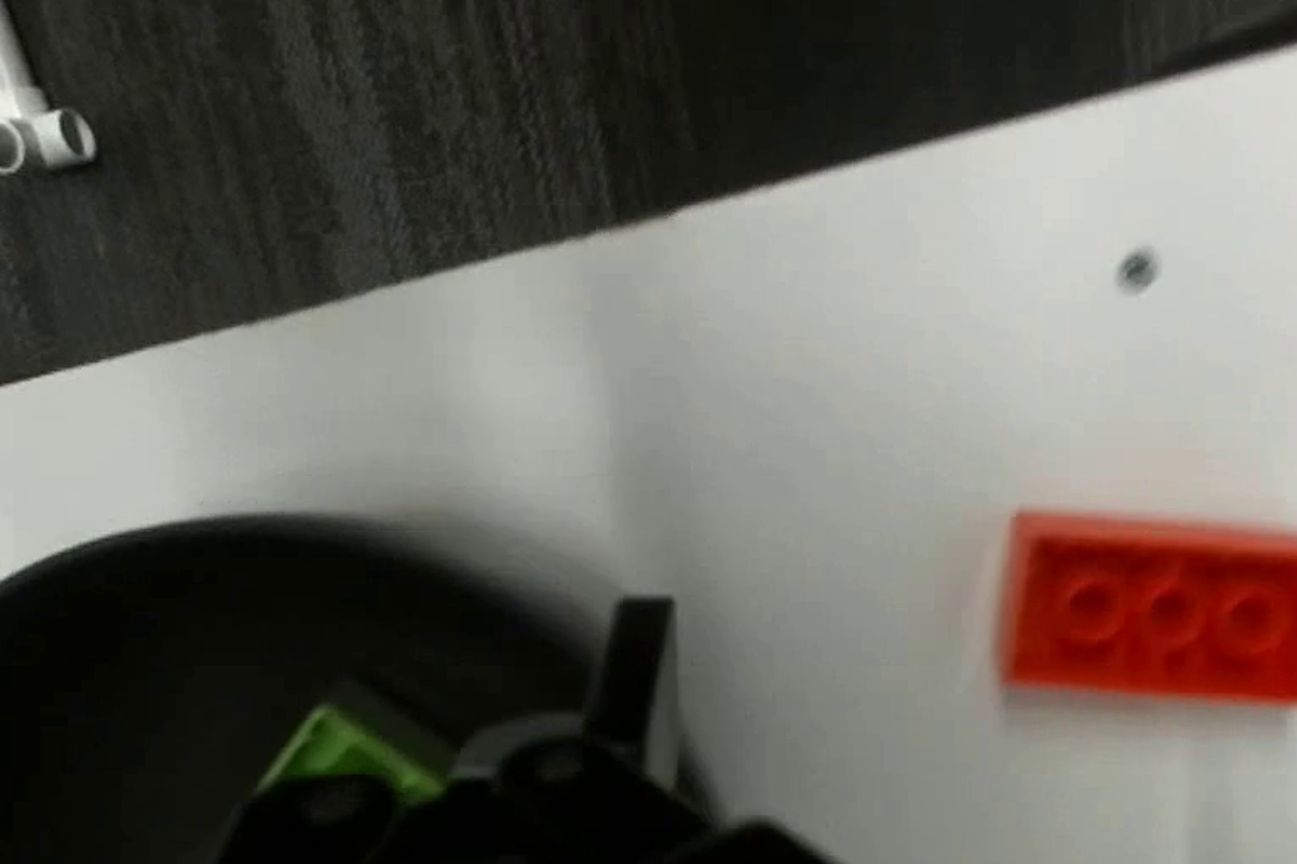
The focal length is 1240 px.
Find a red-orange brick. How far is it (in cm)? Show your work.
Pixel: (1172, 614)
Edges: (1166, 698), (1178, 522)
Size in the image = √((1178 - 1166)² + (698 - 522)²) = 176 px
Physical size ≈ 3.7 cm
Depth = focal length × physical size / size in the image = 1240 × 3.7 / 176 = 26.1 cm
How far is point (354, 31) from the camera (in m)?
0.942
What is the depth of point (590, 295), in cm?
25.7
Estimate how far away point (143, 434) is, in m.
0.268
